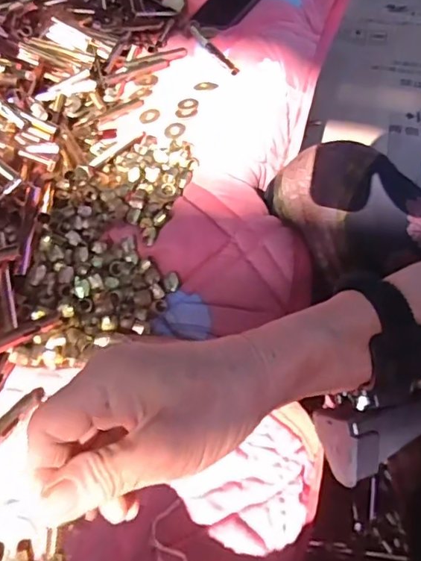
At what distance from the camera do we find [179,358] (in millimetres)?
264

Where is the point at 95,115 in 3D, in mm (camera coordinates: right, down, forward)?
(-135, -193, 589)

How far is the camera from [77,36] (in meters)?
0.651

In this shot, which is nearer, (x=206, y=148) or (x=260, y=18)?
(x=206, y=148)

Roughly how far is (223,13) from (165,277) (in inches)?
21.34

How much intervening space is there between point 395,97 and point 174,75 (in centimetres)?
97.0

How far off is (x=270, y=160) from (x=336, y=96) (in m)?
0.928

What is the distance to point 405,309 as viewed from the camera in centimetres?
29.4

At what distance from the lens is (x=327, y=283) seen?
423 millimetres

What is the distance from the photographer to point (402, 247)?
16.27 inches

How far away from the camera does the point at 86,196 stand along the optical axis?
47.9 cm

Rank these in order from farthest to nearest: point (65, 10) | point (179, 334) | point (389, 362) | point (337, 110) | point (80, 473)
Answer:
point (337, 110) → point (65, 10) → point (179, 334) → point (389, 362) → point (80, 473)

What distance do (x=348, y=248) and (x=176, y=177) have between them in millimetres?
170

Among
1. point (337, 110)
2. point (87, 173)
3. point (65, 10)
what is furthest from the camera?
point (337, 110)

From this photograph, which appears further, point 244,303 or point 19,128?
point 19,128

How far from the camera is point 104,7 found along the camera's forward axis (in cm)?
69.8

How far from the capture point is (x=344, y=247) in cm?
42.3

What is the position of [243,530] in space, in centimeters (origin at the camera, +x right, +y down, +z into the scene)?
(2.0, 14.4, 34.9)

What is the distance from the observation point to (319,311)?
291mm

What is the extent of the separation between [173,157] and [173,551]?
1.080 feet

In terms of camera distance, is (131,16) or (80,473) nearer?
(80,473)

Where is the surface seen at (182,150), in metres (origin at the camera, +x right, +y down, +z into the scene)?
(-0.029, -0.133, 0.517)
